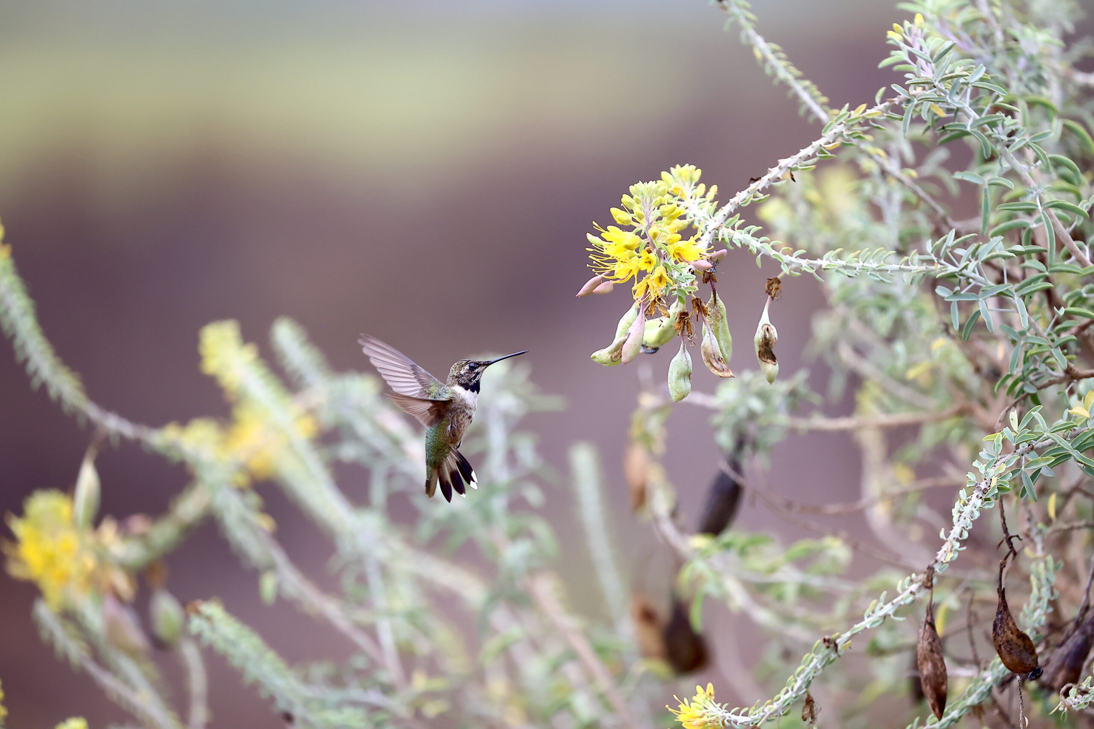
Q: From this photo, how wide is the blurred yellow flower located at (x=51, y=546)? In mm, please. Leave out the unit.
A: 45
